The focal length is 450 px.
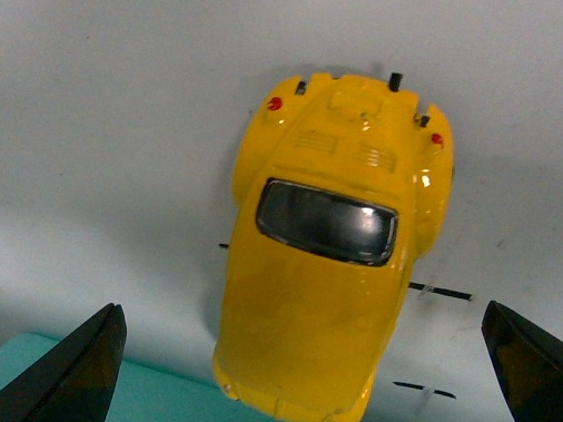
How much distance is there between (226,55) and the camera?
0.11m

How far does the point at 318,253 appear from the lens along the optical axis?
0.09 m

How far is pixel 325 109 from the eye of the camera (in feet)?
0.31

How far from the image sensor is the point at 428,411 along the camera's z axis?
0.15 m

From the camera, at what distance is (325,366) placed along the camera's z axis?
0.10 metres

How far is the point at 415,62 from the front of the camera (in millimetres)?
102

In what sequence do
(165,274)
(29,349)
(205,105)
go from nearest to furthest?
(205,105) → (165,274) → (29,349)

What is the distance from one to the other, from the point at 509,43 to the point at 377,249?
0.05m

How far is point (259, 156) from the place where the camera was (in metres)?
0.10

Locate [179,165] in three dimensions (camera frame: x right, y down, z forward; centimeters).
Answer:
(-3.0, -1.3, 13.0)

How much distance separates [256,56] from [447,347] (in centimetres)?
10.4

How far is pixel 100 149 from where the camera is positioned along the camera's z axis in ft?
0.44

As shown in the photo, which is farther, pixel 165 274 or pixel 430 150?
pixel 165 274

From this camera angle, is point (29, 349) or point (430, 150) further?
point (29, 349)

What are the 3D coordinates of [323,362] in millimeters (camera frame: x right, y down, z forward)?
(9, 33, 97)

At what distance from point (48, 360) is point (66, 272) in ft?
0.33

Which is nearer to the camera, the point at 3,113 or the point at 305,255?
the point at 305,255

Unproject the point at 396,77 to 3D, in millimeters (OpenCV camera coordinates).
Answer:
(26, -30, 101)

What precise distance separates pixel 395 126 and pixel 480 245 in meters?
0.05

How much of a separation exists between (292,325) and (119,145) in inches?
3.03

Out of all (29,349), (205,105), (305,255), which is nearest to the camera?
(305,255)

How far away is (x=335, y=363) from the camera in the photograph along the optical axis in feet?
0.32

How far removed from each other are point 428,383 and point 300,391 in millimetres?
65
